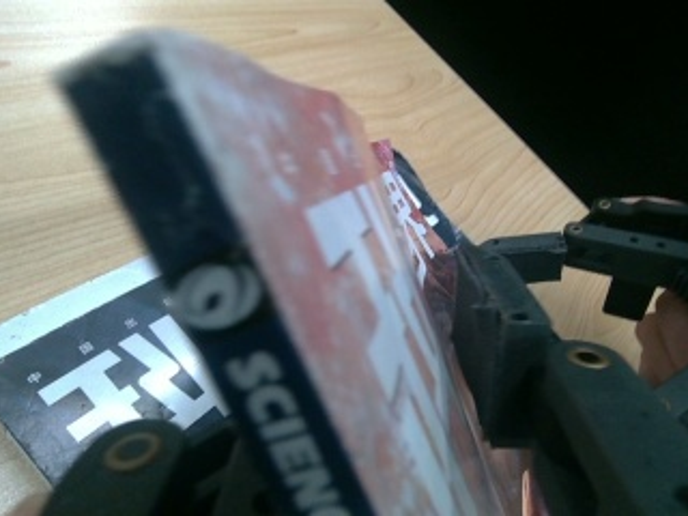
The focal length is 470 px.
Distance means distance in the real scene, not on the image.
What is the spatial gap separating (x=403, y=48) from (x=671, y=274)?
27.8 cm

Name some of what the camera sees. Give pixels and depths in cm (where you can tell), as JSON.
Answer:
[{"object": "darker magazine", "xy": [97, 377], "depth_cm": 12.9}, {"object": "red-brown magazine", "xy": [345, 269]}]

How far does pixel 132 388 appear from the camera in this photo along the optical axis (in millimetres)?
129

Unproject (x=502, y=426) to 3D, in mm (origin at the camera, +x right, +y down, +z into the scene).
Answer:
(28, 30, 81)

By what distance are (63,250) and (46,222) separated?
0.51 inches

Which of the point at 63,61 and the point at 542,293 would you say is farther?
the point at 542,293

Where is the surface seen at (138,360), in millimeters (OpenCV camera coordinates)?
(-58, 29, 135)

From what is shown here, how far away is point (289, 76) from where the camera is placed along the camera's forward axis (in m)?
0.287

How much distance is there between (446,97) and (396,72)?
4.5 centimetres

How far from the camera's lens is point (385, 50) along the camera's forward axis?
363 millimetres

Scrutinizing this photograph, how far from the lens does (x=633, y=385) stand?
62mm

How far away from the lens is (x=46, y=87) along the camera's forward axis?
20.6cm

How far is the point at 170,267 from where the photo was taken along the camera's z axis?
37mm

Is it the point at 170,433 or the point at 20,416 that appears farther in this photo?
the point at 20,416

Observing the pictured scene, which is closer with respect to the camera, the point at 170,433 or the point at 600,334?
the point at 170,433

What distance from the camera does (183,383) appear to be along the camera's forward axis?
0.442 feet

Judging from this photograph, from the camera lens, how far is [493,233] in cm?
29.6
